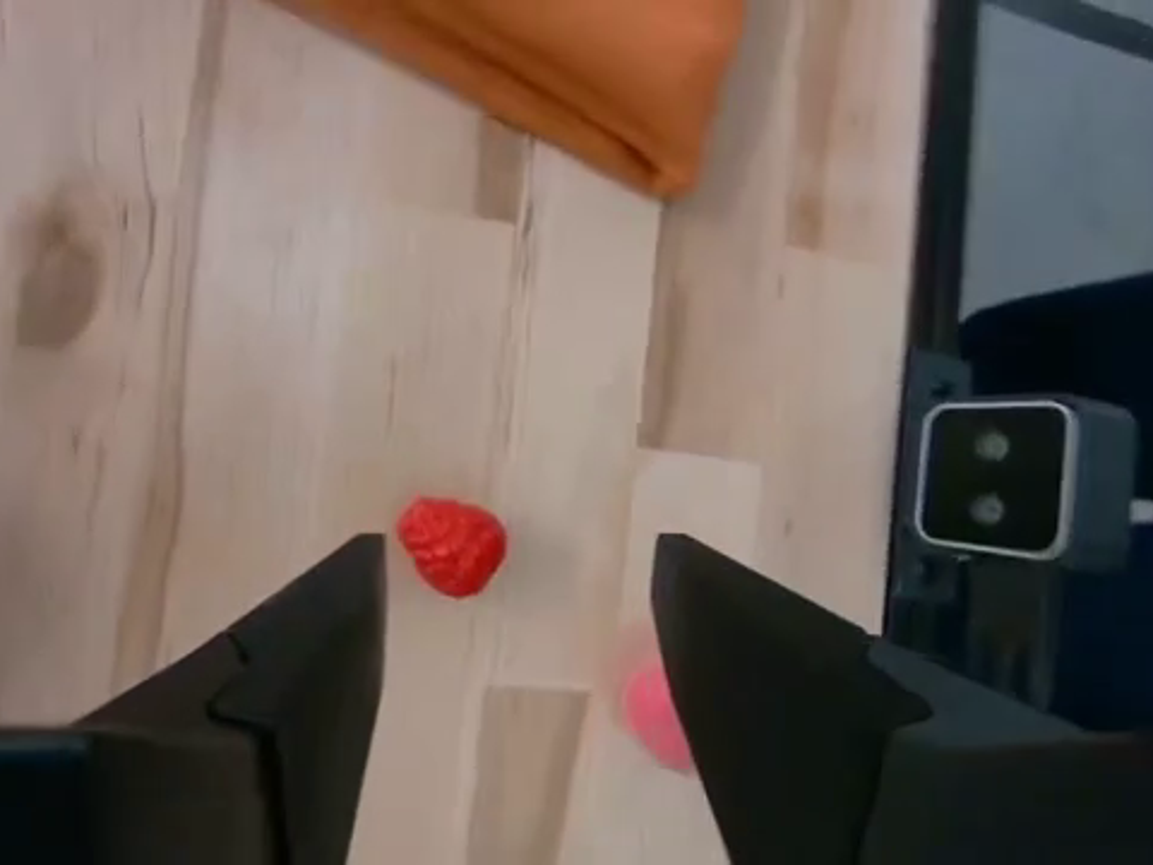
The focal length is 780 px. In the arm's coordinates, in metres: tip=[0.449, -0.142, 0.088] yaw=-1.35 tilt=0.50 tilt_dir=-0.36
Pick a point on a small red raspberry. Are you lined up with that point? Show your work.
Small red raspberry: at (452, 546)
Where the gripper would land: (405, 537)
Error right in the image: about 0.011 m
Error up in the image: about -0.002 m
Image right, in the arm's axes = (cos(yaw), sin(yaw)) = (cos(-1.35), sin(-1.35)) = (0.219, -0.976)
Image up, in the arm's axes = (-sin(yaw), cos(yaw)) = (0.976, 0.219)
Move = error right * image right + error up * image up = 0.011 * (0.219, -0.976) + (-0.002) * (0.976, 0.219) = (0.000, -0.011) m
Target = tip + move = (0.449, -0.142) + (0.000, -0.011) = (0.449, -0.153) m
Distance to move = sqrt(0.000^2 + (-0.011)^2) = 0.011 m
Lined up (within 0.02 m)? 0.011 < 0.02, so yes
